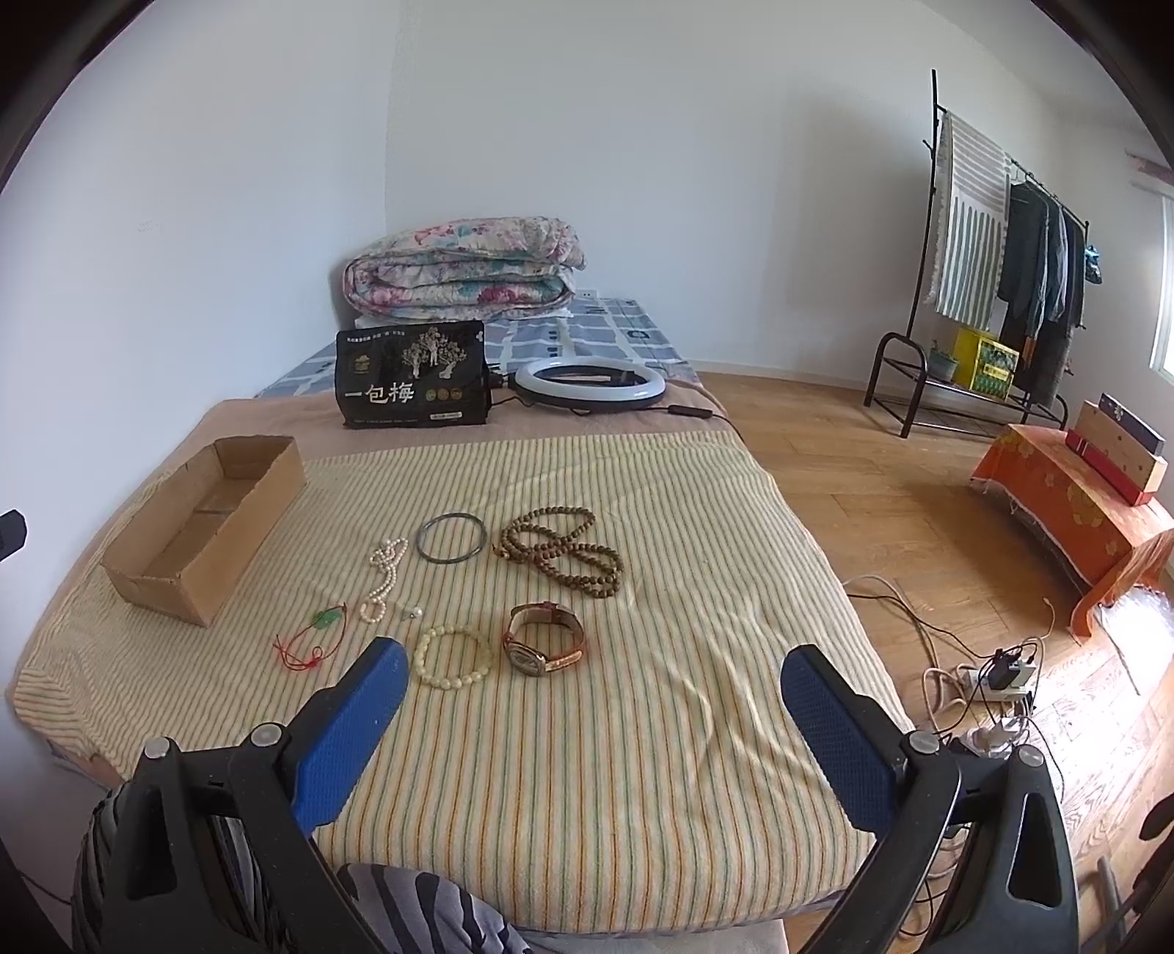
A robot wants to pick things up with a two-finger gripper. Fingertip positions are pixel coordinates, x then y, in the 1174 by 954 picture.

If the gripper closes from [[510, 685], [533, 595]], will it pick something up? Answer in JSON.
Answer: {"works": true}

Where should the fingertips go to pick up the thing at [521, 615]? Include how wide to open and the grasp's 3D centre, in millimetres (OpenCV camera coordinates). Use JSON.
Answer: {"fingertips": [[489, 643], [598, 638]], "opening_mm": 81, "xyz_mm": [-34, 97, 323]}

